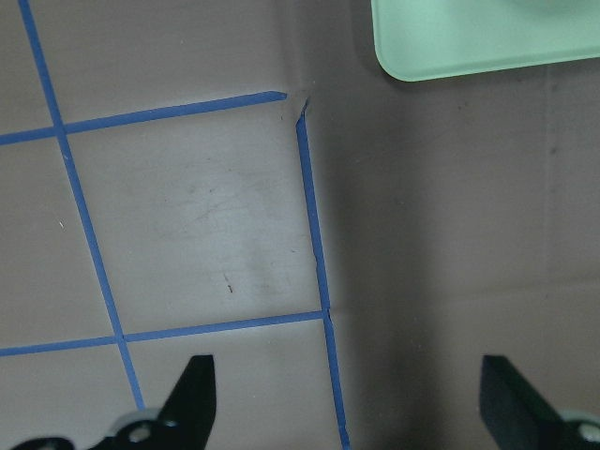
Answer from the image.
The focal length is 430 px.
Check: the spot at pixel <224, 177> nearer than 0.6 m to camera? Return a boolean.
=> True
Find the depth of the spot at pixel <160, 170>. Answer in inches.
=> Somewhere near 17.4 in.
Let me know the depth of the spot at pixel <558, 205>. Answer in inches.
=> Roughly 17.6 in.
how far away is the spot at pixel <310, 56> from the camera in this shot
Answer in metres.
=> Roughly 0.411 m.
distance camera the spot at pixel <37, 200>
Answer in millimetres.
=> 454 mm, roughly.
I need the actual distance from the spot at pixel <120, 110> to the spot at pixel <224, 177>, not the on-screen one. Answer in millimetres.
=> My estimate is 120 mm.
